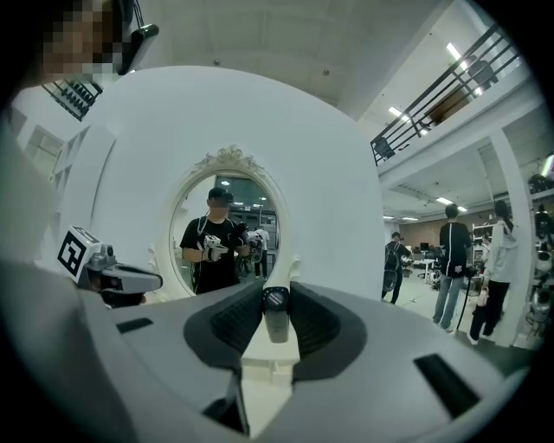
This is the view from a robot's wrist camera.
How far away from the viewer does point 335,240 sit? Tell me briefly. It's roughly 54.9 centimetres from the lens.
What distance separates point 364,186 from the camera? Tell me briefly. It's 63.7 centimetres away.
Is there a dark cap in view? Yep.
